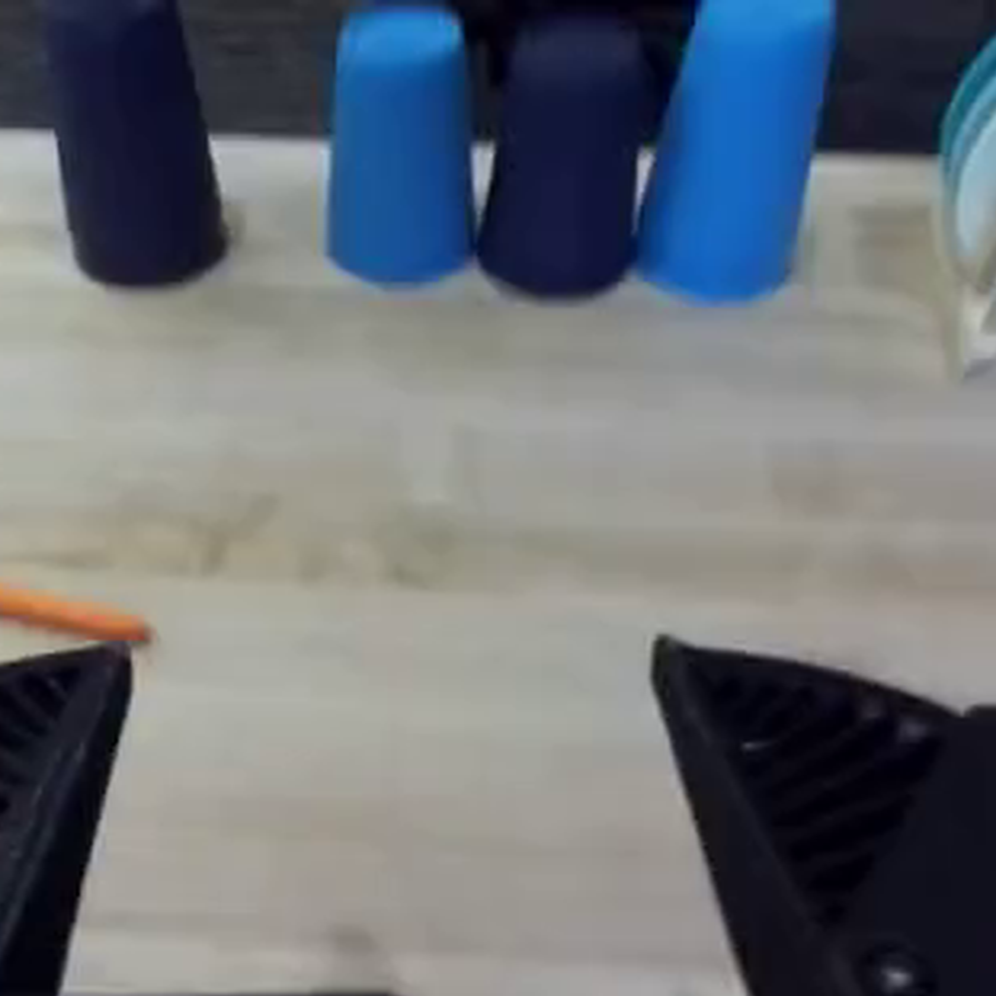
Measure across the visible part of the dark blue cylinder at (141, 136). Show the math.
Physical size ≈ 6.3 cm
Opposite edges: (59, 149), (201, 128)
Size in pixels = √((201 − 59)² + (149 − 128)²) = 144 px
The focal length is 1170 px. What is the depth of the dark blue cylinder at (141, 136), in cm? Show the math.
Distance from the camera = focal length × physical size ÷ size in pixels = 1170 × 6.3 ÷ 144 = 51.2 cm
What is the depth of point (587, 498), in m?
0.461
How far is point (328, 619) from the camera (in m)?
0.421
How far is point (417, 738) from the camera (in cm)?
38.8
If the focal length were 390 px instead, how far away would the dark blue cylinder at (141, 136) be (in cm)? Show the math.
Distance from the camera = focal length × physical size ÷ size in pixels = 390 × 6.3 ÷ 144 = 17.1 cm
